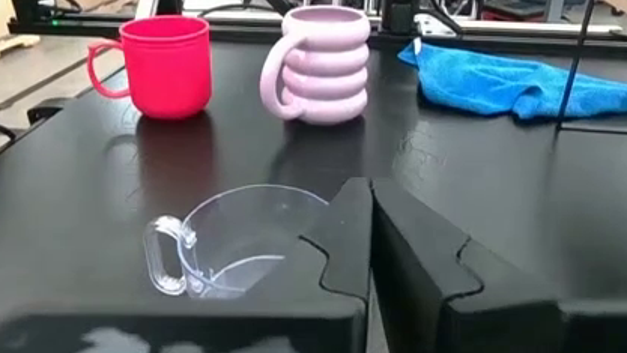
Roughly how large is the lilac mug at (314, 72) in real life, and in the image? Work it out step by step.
Real size ≈ 11.9 cm
Endpoints: (312, 122), (317, 6)
Apparent size = √((317 − 312)² + (122 − 6)²) = 116 px
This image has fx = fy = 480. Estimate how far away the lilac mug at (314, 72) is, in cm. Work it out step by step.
Depth = focal length × real size / apparent size = 480 × 11.9 / 116 = 49.2 cm
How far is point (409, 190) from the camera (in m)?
0.39
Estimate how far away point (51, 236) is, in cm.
33.2
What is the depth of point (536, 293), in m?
0.06
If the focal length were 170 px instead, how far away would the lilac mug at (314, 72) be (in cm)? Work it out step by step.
Depth = focal length × real size / apparent size = 170 × 11.9 / 116 = 17.4 cm
